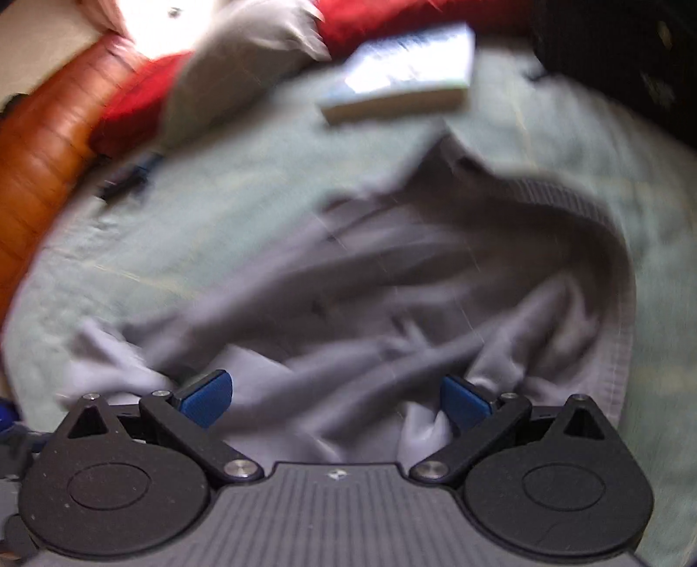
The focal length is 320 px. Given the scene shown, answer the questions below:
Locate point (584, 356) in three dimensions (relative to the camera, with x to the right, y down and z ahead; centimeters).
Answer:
(11.8, 2.7, 12.1)

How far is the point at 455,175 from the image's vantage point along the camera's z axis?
17.8 cm

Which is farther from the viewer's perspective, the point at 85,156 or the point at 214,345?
the point at 85,156

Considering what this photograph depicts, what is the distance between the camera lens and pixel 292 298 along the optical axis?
201 millimetres

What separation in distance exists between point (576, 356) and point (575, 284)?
0.039 m

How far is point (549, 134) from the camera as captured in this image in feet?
0.720

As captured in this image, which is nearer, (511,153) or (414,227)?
(414,227)

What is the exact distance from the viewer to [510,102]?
0.851ft

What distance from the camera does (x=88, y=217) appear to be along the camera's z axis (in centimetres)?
64.7

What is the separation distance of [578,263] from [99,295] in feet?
1.743

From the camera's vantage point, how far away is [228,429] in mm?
169

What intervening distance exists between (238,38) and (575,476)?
693mm

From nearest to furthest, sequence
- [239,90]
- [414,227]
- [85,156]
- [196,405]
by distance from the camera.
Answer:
[196,405]
[414,227]
[239,90]
[85,156]

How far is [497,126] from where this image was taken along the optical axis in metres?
0.244

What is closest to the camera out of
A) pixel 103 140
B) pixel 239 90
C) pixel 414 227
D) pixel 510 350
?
pixel 510 350

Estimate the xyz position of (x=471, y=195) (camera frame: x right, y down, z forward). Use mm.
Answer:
(84, -66, 185)

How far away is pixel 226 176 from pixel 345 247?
0.275m

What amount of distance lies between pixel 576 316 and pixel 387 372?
0.101 m

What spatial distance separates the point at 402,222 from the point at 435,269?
4.7 cm

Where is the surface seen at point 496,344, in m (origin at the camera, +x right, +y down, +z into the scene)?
(0.075, 0.021, 0.141)

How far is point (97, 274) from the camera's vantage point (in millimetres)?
420

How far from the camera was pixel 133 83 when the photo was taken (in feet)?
2.600
